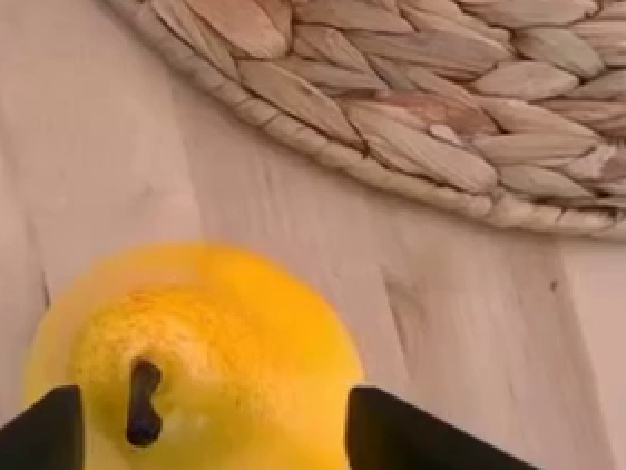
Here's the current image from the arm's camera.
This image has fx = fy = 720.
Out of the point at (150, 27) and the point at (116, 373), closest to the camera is the point at (116, 373).
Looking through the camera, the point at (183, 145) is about 8.1 inches away.
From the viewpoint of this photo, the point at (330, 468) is 5.8 inches away.
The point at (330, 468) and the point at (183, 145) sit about 4.0 inches from each other.
